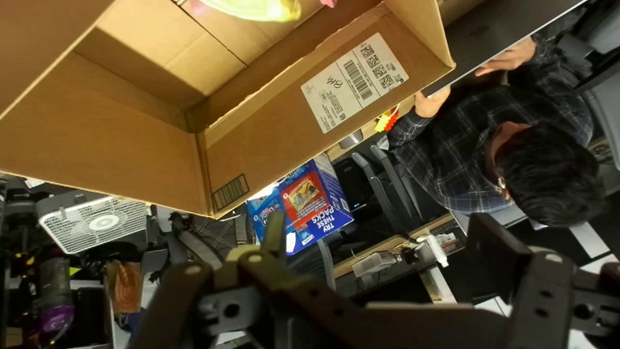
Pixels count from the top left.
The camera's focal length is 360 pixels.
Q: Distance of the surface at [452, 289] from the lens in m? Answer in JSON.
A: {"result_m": 2.67}
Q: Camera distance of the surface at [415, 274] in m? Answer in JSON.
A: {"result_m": 2.96}
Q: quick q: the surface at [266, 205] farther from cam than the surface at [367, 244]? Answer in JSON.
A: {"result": false}
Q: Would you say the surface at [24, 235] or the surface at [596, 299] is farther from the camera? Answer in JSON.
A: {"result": "surface at [24, 235]"}
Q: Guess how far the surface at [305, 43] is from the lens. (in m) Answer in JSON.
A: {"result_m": 0.61}
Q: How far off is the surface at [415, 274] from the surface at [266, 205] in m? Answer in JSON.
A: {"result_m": 2.35}
